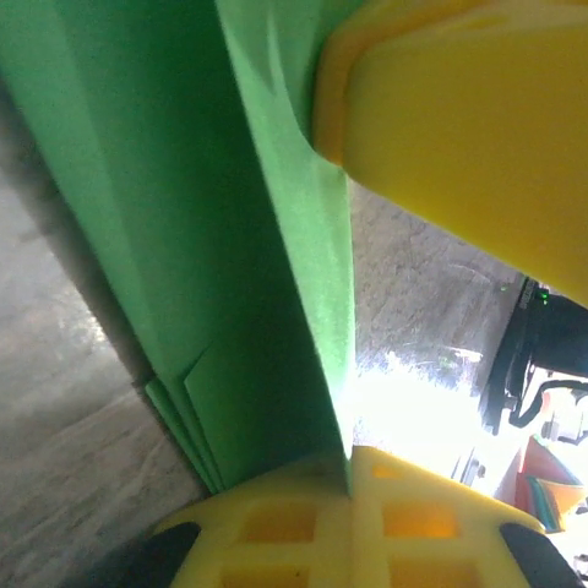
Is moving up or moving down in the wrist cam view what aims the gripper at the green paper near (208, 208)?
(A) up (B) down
A
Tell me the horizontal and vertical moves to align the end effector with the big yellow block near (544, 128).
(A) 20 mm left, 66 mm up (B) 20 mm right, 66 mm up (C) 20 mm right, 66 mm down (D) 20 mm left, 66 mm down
B
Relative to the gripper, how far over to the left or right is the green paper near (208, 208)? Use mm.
17 mm left.
